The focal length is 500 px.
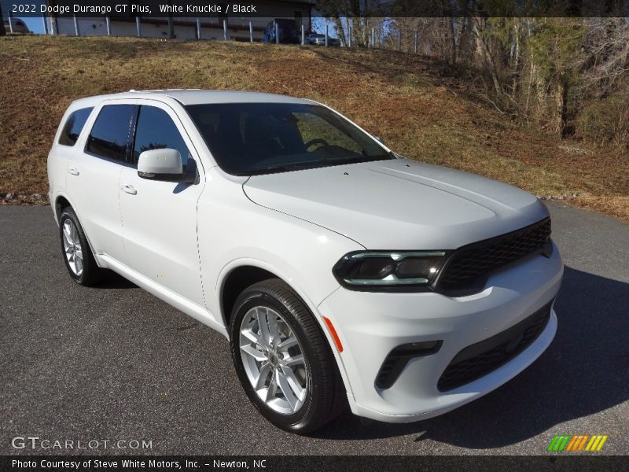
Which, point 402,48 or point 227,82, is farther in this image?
point 402,48

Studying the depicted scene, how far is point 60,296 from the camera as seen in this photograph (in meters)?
4.59

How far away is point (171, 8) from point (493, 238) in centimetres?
2694

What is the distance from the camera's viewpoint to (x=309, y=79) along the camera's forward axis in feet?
57.5

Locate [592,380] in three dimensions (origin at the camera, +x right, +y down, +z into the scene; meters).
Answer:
(1.76, 0.91, 3.13)

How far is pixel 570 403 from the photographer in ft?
9.51

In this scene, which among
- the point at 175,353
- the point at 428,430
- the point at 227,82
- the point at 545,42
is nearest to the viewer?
the point at 428,430

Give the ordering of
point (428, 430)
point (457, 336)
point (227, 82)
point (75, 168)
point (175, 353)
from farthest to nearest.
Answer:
point (227, 82), point (75, 168), point (175, 353), point (428, 430), point (457, 336)

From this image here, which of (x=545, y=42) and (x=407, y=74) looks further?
(x=407, y=74)

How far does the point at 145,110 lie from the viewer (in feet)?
12.4

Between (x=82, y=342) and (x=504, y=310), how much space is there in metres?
3.00

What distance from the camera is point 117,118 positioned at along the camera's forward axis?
13.5ft

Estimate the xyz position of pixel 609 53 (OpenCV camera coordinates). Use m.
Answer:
(7.65, -4.72, 12.83)

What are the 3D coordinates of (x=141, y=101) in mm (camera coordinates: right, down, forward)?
(-1352, -1057, 3879)

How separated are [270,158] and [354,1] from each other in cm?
2900

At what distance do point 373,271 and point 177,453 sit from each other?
141cm

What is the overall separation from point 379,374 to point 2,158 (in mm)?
12439

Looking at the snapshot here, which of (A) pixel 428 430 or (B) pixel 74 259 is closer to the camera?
(A) pixel 428 430

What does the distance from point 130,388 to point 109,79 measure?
53.0 feet

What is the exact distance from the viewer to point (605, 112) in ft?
43.8

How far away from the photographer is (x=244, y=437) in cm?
267

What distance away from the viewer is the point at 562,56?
13242 mm

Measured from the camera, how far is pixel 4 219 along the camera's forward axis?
24.7ft
